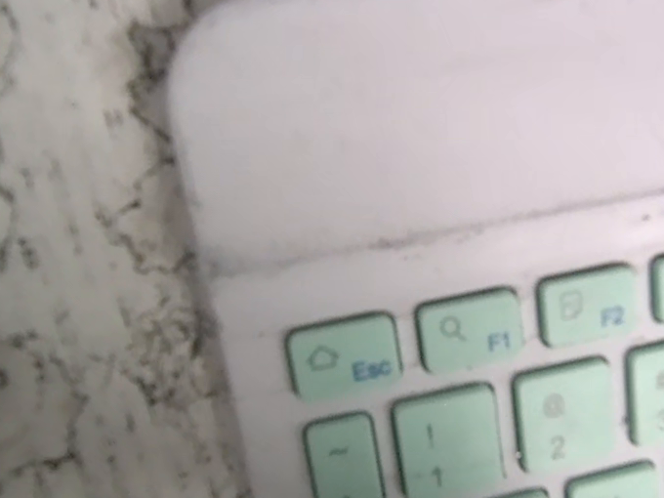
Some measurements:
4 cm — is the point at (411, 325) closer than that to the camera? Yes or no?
No
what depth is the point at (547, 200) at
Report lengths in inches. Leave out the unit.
3.0
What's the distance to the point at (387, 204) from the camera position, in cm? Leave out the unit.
7.4
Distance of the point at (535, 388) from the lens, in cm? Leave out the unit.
7.7
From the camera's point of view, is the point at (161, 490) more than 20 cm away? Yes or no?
No
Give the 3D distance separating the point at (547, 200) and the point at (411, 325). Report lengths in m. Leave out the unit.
0.021
